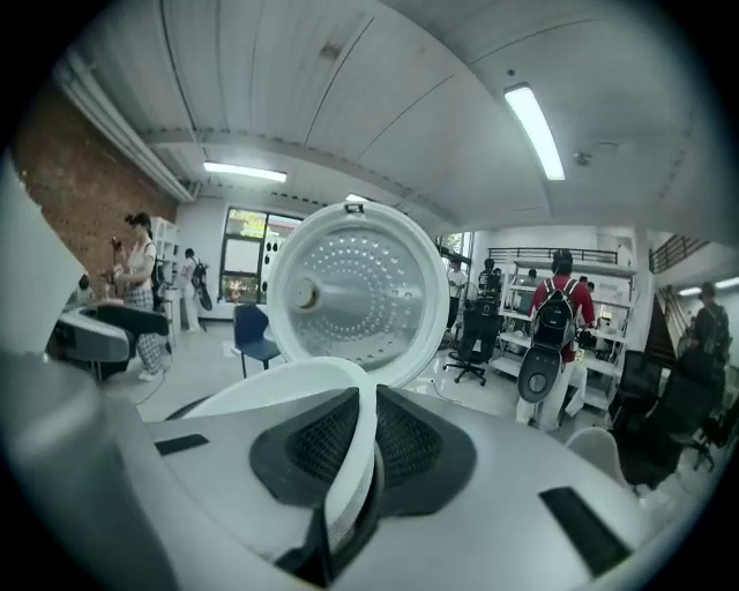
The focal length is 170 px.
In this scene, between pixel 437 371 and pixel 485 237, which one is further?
pixel 485 237

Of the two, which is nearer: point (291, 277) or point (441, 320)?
point (441, 320)

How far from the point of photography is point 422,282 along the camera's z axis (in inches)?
8.14

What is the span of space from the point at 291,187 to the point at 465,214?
3.528m

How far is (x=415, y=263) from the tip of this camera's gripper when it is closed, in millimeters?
155

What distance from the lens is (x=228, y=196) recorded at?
111.30 inches

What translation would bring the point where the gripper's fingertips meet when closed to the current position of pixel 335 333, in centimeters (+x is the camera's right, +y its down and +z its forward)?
(-4.4, -0.7, 13.9)

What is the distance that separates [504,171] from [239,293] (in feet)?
17.287

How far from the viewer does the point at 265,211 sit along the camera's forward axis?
3.410 metres

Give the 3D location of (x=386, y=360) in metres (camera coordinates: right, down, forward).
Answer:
(0.020, 0.079, 0.223)

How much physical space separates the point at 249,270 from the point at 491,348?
4.790 meters

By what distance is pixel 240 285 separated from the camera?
3.436m

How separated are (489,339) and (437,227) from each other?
293.8cm

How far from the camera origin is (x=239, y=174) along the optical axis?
2311 mm

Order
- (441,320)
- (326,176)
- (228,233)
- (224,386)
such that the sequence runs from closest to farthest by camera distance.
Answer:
(441,320) → (224,386) → (326,176) → (228,233)

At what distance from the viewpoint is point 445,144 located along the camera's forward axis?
1.497 meters

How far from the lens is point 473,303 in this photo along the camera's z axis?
6.860 feet

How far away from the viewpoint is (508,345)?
2.599 meters

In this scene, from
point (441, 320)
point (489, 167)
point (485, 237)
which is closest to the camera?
point (441, 320)

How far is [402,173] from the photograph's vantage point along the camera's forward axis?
227.0 cm

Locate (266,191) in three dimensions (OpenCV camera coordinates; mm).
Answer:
(-2273, -2393, 3069)

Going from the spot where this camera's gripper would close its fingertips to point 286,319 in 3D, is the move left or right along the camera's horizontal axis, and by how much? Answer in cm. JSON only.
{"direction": "left", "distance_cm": 12.9}

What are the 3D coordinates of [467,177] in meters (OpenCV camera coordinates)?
(1.349, -1.748, 1.961)

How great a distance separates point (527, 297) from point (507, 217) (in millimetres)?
1532

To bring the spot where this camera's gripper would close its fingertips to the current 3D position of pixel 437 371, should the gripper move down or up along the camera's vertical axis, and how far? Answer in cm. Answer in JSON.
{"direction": "down", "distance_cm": 97.4}

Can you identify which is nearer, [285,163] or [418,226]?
[418,226]

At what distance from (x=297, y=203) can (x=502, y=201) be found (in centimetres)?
411.7
